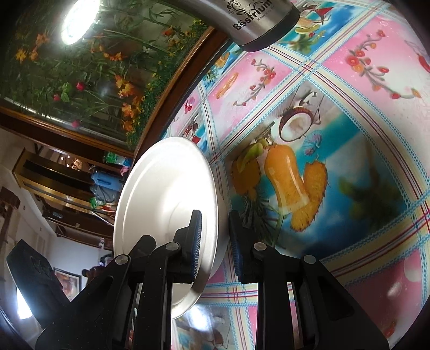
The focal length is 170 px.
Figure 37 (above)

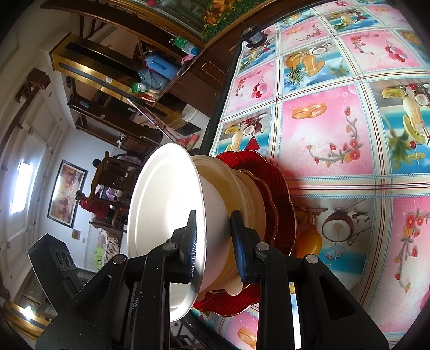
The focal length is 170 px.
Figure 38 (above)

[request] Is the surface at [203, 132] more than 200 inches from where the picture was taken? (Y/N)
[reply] N
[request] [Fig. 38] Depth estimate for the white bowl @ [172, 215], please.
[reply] 6.9 inches
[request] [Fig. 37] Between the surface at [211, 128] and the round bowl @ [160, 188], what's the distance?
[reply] 4.2 inches
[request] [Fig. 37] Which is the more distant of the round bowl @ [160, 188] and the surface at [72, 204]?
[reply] the surface at [72, 204]
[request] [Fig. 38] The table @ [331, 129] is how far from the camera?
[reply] 5.9 inches
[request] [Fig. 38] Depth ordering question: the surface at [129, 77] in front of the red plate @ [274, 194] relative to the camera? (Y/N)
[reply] N
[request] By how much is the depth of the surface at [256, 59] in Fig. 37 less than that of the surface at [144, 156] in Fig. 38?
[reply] 139.6 inches
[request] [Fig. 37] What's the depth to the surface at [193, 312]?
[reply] 5.3 inches
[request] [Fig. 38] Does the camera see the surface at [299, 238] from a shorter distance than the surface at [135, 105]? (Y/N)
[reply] Y
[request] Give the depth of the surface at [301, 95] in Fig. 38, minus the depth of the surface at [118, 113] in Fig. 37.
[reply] -32.8 inches
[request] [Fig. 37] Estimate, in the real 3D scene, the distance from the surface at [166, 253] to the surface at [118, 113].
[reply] 50.1 inches
